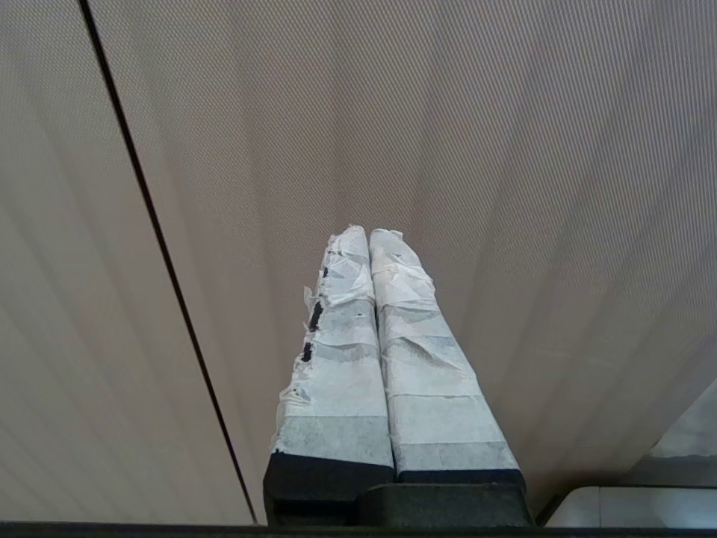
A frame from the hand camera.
Input: Based on this photo, what's the distance between the spot at [381, 99] and the spot at [259, 411]? Give it in inches. No need to be exact.
Output: 11
Input: Measure the straight-line distance from the spot at [289, 291] to the spot at [618, 318]. Give it in inches. No need to be exact.
Output: 9
Input: How far is the spot at [284, 97] from the spot at [579, 59]? Give it in inches. No need to be exact.
Output: 5
Input: Check: the spot at [259, 411] nearer than 10 inches to camera?
Output: no
Input: Which is farther from the spot the photo was taken from, the spot at [618, 318] or the spot at [284, 97]?
Output: spot at [618, 318]
